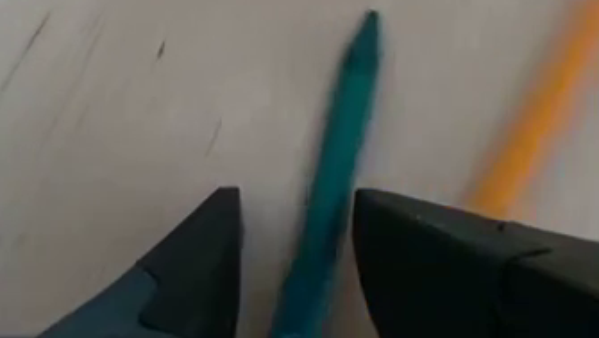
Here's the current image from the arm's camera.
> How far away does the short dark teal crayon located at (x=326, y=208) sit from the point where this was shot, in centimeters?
The camera is 11.0 cm from the short dark teal crayon located at (x=326, y=208).
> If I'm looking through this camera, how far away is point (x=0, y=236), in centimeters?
That's 9.8 cm.
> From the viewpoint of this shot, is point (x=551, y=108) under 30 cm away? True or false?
True
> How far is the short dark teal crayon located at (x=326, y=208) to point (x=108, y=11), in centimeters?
Approximately 5.6 cm.
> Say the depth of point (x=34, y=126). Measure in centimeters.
Roughly 10.2 cm from the viewpoint.
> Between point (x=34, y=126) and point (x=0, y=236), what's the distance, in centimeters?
Just about 2.0 cm.
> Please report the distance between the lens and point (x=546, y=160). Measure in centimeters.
Roughly 12.0 cm from the viewpoint.
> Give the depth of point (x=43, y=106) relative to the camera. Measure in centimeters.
Maybe 10.2 cm.
